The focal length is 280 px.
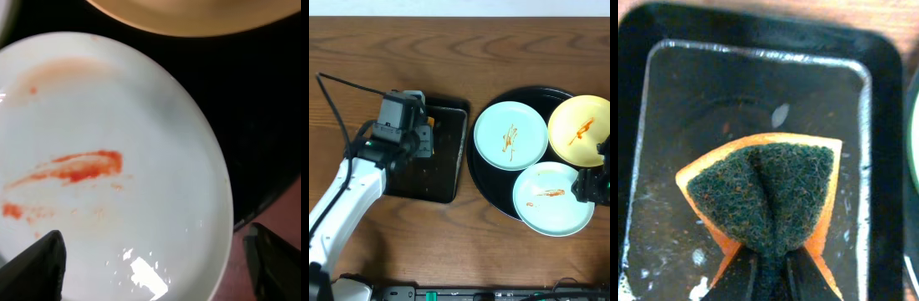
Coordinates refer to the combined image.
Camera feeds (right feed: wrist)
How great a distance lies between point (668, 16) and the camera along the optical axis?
0.609 ft

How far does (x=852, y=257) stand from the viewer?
20.5 cm

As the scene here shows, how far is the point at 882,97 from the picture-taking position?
211mm

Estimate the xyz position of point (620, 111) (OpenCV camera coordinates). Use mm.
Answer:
(-92, -24, 173)

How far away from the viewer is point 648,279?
0.606 feet

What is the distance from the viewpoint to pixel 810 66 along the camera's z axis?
221 millimetres

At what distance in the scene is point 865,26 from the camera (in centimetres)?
23.7

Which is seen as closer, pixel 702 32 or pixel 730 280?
pixel 730 280

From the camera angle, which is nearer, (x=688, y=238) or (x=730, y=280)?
(x=730, y=280)

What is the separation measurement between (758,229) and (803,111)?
0.142m

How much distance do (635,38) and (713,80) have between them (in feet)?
0.187

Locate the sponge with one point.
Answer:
(762, 201)

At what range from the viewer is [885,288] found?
190mm

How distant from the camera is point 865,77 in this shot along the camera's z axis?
225 millimetres

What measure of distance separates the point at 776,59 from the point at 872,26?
0.094 meters

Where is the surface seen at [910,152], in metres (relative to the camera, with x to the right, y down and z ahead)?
(0.102, 0.001, 0.199)

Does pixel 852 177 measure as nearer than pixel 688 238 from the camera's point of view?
No

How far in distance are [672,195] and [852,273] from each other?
14.1 cm
